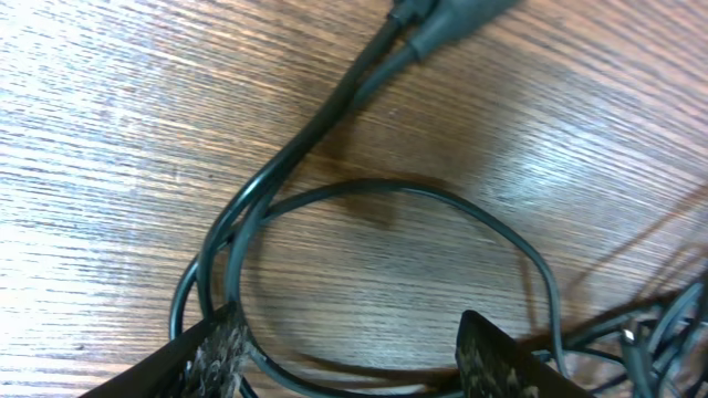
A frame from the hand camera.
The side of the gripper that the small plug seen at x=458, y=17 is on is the right.
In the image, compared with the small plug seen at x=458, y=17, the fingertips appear lower.
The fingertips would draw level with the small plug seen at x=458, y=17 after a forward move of 3.8 cm.
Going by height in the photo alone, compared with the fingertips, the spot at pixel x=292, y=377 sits lower.
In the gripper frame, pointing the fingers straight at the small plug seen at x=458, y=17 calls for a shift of 2.9 cm right and 7.4 cm up.
